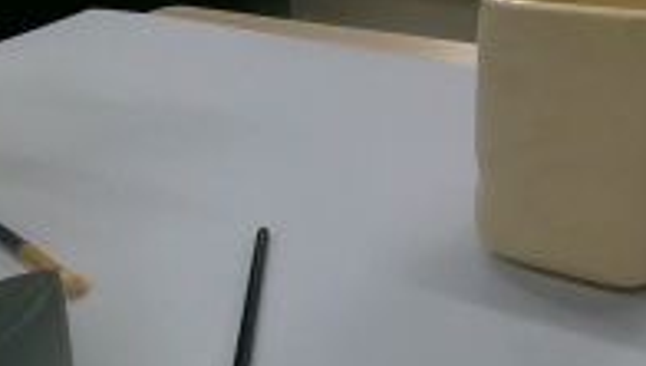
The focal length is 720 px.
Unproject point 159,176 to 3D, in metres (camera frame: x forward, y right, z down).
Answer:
(0.405, -0.090, -0.003)

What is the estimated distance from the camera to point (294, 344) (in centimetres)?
26.9

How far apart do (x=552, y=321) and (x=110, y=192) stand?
0.797 feet

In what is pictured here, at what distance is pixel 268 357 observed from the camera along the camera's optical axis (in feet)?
0.867

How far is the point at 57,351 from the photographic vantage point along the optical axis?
3.15 inches

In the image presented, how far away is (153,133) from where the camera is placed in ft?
1.503

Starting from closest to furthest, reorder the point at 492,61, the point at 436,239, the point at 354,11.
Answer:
the point at 492,61 → the point at 436,239 → the point at 354,11

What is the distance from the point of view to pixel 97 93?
1.744 feet

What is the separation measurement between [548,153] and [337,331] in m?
0.103

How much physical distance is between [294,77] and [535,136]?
0.938ft

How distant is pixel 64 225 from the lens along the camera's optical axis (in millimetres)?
366

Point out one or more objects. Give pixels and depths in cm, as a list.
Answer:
- cream square cup (604, 113): 23.9 cm

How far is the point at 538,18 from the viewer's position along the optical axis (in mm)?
239

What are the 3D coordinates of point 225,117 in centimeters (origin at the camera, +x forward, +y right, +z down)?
(46.8, -6.2, -4.2)

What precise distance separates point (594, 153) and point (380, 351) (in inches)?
4.09

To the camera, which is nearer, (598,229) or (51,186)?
(598,229)

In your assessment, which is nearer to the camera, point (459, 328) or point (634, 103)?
point (634, 103)

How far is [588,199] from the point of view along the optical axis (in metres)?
0.256
